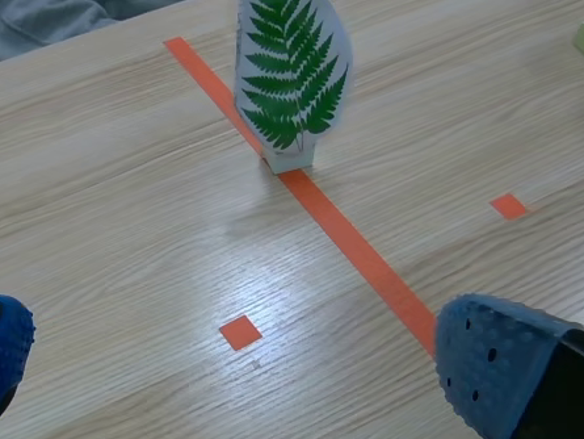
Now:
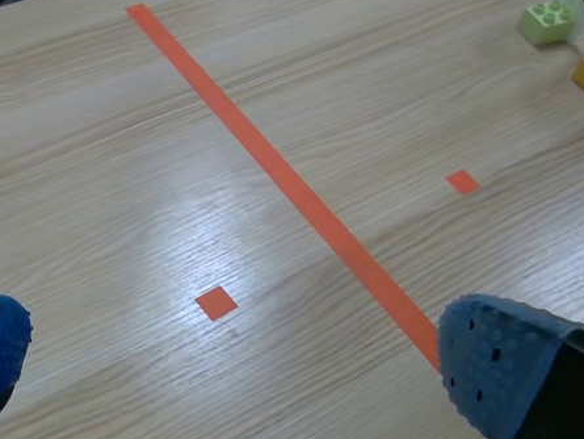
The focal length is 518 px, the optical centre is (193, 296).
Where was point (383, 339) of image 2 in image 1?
[417, 374]
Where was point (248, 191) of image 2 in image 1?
[278, 218]
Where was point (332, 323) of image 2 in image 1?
[361, 356]
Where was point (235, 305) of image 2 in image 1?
[259, 335]
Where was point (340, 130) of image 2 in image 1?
[376, 155]
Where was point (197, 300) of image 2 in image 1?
[221, 329]
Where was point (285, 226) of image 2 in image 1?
[314, 254]
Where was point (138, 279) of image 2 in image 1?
[162, 307]
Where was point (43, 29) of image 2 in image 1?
[84, 65]
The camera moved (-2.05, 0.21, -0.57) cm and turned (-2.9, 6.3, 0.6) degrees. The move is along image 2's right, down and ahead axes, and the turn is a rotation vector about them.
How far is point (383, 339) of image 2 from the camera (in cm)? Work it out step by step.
Match in image 1: (417, 374)
Lens distortion: small
Corrected for the turn = (417, 374) rotated by (2.9, -6.3, -0.6) degrees = (352, 343)
Shift in x = 352 − 383 = -31 px
Pixels from centre = 352 − 193 = 159 px
Depth = (focal length × move right − pixels from centre × move ahead) / shift = (518 × (-2.05) − 159 × (-0.57)) / (-31) = (-1061.9 − (-90.63)) / (-31) = -971.27 / (-31) = 31.3 cm
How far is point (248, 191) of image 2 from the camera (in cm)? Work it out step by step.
Match in image 1: (278, 218)
Lens distortion: small
Corrected for the turn = (278, 218) rotated by (2.9, -6.3, -0.6) degrees = (220, 191)
Shift in x = 220 − 248 = -28 px
Pixels from centre = 220 − 193 = 27 px
Depth = (focal length × move right − pixels from centre × move ahead) / shift = (518 × (-2.05) − 27 × (-0.57)) / (-28) = (-1061.9 − (-15.39)) / (-28) = -1046.51 / (-28) = 37.4 cm
